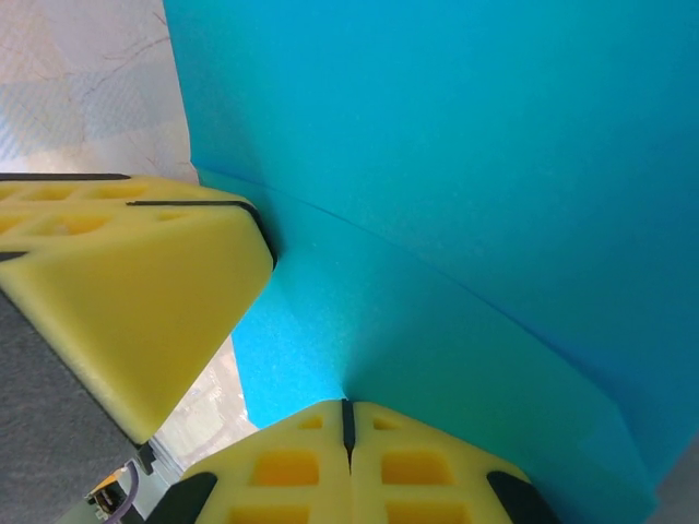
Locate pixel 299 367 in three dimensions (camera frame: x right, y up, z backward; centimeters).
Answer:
(-1.1, -2.5, -10.3)

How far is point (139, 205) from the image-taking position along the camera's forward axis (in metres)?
0.078

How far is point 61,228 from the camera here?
7.1 cm

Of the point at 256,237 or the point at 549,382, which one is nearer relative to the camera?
the point at 549,382

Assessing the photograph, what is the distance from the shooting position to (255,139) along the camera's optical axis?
0.254 ft

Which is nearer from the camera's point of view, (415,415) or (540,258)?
(540,258)

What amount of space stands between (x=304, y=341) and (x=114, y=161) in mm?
85

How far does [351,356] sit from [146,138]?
0.075 metres

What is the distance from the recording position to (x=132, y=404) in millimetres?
66

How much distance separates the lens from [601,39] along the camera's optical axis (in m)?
0.037

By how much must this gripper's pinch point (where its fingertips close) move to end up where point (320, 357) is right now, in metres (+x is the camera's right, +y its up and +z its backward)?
(-0.007, 0.014, -0.002)

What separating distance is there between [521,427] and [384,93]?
5.1cm

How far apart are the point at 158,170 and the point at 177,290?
0.179ft

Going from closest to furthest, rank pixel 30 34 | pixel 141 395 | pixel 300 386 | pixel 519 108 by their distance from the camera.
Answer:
pixel 519 108 < pixel 141 395 < pixel 300 386 < pixel 30 34

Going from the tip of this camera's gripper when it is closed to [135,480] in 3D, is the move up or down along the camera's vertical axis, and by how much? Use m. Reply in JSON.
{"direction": "down", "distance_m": 0.173}

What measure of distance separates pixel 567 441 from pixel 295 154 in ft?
0.193

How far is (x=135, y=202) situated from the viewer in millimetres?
80

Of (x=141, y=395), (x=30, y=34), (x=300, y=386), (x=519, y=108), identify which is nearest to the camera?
(x=519, y=108)

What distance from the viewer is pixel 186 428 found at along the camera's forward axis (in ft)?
0.733

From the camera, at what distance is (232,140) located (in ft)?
0.271

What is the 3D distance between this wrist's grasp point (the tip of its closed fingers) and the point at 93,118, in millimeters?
114

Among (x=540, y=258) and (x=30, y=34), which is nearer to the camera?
(x=540, y=258)

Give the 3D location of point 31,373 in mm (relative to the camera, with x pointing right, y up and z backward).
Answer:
(-44, -15, -60)

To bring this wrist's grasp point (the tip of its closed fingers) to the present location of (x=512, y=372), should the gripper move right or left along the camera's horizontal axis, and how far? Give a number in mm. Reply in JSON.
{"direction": "right", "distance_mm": 22}

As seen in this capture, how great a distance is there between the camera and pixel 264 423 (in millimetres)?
137

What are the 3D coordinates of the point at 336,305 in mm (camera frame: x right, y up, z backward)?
(-1, -8, -82)
